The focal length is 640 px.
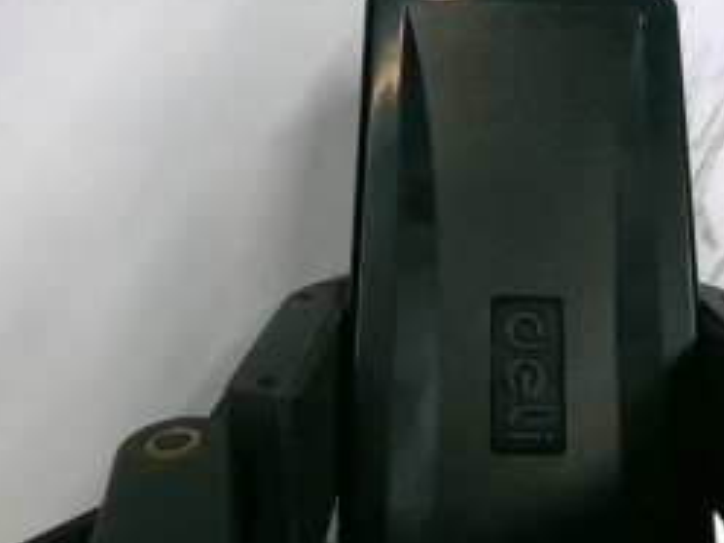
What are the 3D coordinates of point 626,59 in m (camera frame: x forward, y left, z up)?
(0.085, -0.037, 0.030)

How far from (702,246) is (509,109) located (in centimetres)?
5.9

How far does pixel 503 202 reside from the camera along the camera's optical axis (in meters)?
0.082

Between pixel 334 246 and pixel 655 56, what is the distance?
6.9cm

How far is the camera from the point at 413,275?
81mm

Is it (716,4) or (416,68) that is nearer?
(416,68)

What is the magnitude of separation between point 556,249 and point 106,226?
0.095m

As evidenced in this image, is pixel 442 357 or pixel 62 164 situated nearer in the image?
pixel 442 357

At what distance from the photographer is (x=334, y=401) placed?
0.080m

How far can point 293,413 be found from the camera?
67mm

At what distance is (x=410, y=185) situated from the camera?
84 millimetres

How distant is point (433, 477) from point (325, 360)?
0.019m

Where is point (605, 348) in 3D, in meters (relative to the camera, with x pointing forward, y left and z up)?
(0.076, -0.031, -0.010)

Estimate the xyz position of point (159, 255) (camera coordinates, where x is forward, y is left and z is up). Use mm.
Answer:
(134, 40, 3)

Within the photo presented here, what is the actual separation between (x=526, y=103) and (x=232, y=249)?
0.070m

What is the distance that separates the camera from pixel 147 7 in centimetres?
14.7

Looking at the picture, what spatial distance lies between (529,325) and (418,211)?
0.021m

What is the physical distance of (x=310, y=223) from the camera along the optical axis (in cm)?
13.1

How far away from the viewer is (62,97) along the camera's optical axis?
14.4cm

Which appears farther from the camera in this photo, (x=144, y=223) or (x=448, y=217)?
(x=144, y=223)

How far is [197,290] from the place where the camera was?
0.131m
